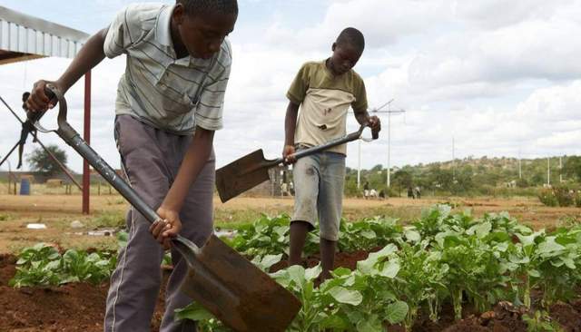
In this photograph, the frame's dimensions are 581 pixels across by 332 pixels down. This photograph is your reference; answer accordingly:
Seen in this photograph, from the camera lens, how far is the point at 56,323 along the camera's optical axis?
374 cm

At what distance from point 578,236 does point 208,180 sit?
268 centimetres

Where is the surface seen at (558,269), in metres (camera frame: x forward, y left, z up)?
(4.05, -1.43, -0.56)

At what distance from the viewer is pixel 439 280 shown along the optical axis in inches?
139

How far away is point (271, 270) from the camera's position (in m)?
5.07

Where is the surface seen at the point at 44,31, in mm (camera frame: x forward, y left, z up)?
(13023, 4232, 2315)

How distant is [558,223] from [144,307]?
8398 millimetres

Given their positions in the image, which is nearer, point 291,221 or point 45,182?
point 291,221

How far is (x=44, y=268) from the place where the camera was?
435 cm

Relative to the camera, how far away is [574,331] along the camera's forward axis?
3.57 metres

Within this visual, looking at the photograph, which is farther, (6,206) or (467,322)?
(6,206)

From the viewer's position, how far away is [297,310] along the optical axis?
104 inches

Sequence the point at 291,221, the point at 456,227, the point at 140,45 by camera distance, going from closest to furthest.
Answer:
the point at 140,45 < the point at 291,221 < the point at 456,227

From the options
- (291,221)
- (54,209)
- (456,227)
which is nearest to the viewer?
(291,221)

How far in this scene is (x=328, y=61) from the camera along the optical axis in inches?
185

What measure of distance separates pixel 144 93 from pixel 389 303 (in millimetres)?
1350

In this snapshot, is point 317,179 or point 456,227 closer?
point 317,179

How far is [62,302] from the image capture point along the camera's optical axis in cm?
406

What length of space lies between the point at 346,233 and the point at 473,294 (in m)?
2.12

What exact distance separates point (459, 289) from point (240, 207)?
13.6m

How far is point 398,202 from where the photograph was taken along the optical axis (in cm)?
2178

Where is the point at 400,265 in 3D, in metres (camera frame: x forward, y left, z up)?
(3.46, -0.50, -0.45)

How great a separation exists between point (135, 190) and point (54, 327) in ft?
3.81
